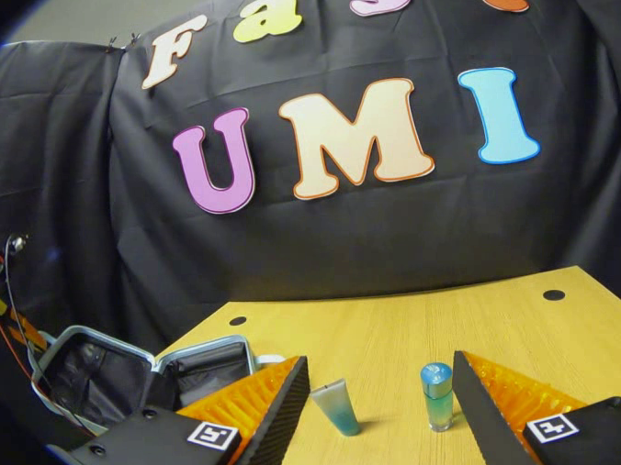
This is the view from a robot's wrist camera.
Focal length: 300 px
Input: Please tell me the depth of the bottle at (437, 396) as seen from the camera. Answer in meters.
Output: Close to 0.27 m.
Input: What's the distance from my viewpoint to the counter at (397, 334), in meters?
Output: Somewhere near 0.59 m.
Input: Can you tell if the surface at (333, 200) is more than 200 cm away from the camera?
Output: No.
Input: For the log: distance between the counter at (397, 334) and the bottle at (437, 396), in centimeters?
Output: I get 33 cm.
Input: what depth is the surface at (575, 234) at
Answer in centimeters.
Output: I'd estimate 57 cm.
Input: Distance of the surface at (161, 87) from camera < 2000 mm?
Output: Yes.
